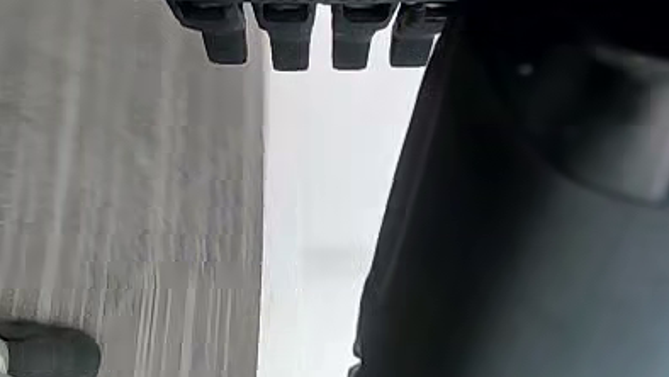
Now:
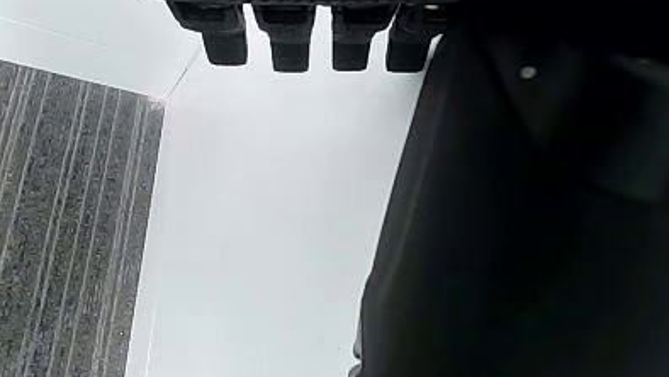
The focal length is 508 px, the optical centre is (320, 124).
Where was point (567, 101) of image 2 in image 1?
on the gripper
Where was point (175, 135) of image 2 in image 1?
hidden
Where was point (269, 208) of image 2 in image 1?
hidden
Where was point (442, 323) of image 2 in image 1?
on the gripper
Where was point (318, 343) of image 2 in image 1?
hidden
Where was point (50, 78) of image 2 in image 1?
out of view
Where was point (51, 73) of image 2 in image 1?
out of view
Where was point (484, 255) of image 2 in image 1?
on the gripper
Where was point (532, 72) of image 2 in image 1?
on the gripper
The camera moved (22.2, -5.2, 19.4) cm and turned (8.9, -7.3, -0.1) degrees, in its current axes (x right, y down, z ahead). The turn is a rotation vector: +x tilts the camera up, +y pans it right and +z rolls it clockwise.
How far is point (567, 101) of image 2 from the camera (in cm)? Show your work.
Same point in image 1: it moves with the camera, so can't triangulate
Depth ≈ 4.8 cm
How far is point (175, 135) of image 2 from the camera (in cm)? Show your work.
Same point in image 1: hidden, so can't triangulate
Depth ≈ 58.5 cm
